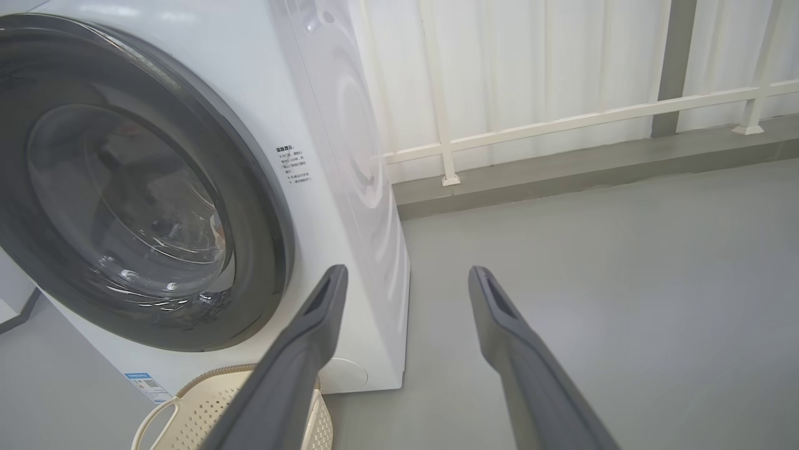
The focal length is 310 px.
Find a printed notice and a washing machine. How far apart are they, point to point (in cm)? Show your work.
Printed notice: at (292, 160), depth ≈ 37.0 cm
Washing machine: at (195, 188), depth ≈ 40.1 cm
Difference across the image ≈ 14.1 cm
Depth difference = 40.1 - 37.0 = 3.1 cm
Total distance = √(difference across the image² + depth difference²) = √(14.1² + 3.1²) = 14.4 cm
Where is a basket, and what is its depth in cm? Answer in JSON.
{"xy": [201, 402], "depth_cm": 58.1}
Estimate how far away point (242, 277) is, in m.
0.434
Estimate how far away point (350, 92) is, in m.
0.553
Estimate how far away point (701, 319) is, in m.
0.600
